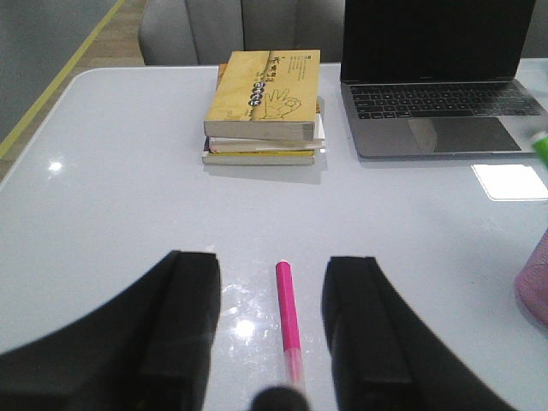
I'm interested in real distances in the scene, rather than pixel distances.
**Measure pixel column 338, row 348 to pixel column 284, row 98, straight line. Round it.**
51 centimetres

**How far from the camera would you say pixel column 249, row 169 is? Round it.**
57 centimetres

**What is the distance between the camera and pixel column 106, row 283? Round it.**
44 centimetres

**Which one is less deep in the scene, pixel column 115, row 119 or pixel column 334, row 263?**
pixel column 334, row 263

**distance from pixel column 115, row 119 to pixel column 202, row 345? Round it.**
65 centimetres

